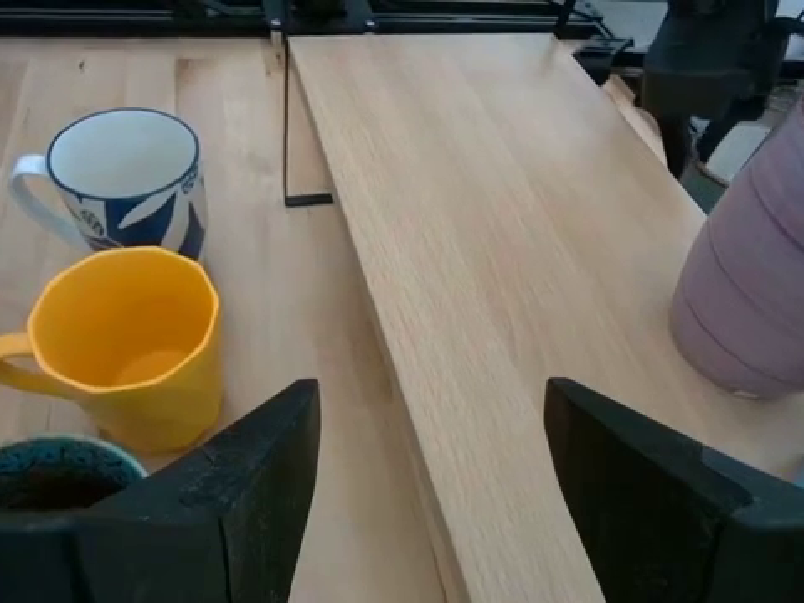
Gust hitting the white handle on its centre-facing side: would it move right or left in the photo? left
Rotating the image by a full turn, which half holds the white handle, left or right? left
